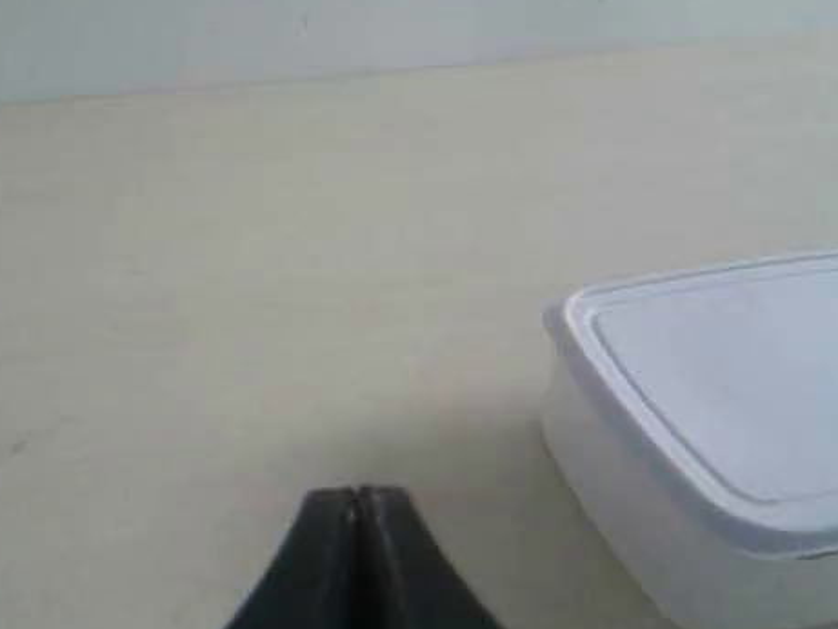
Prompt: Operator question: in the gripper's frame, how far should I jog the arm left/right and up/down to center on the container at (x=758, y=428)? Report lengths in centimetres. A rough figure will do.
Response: It's 13 cm to the right and 7 cm down in the gripper's frame.

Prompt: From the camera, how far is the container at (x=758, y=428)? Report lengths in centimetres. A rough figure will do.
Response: About 30 cm.

